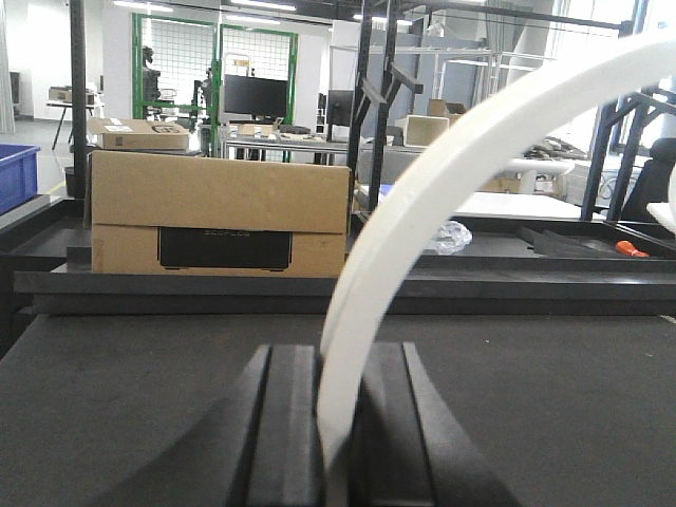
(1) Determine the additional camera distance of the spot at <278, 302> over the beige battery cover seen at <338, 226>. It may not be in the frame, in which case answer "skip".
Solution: skip
(2) The white curved PVC pipe seen at <444, 157> closer than the spot at <160, 446>? Write 1 for yes and 0 for no. It may not be in the frame, in which case answer "skip".
Solution: 1
